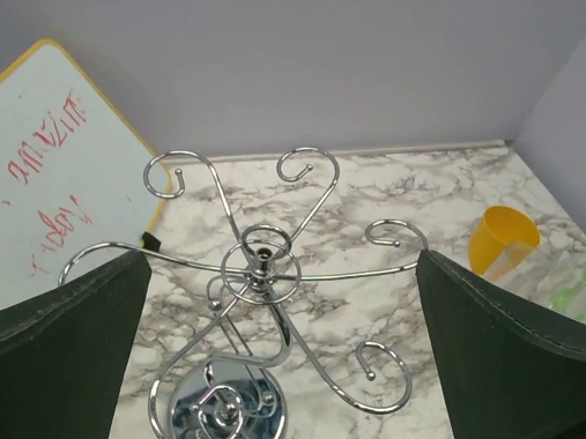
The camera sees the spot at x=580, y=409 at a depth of 2.5 inches.
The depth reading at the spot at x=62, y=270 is 21.3 inches.
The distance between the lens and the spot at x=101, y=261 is 23.7 inches.
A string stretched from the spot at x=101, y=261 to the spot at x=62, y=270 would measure 2.5 inches.
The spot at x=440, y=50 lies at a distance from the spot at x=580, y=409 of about 33.7 inches.
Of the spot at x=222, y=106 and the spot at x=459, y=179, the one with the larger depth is the spot at x=459, y=179.
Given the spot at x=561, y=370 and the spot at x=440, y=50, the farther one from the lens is the spot at x=440, y=50.
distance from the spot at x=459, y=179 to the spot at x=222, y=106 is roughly 20.3 inches
